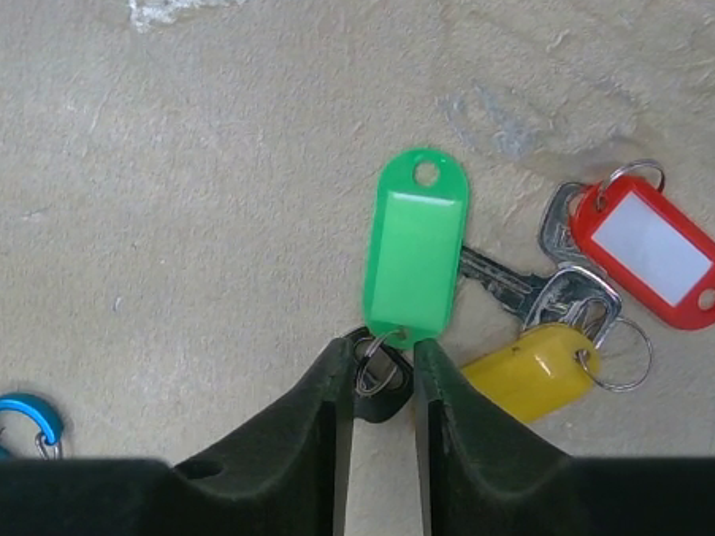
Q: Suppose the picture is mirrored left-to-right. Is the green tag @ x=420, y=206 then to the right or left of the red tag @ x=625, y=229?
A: Right.
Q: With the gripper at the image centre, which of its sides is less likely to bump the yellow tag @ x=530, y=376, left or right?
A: Left.
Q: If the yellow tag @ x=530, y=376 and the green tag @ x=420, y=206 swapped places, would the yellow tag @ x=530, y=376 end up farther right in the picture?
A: No.
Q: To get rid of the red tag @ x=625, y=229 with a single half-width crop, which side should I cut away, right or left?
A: Right.
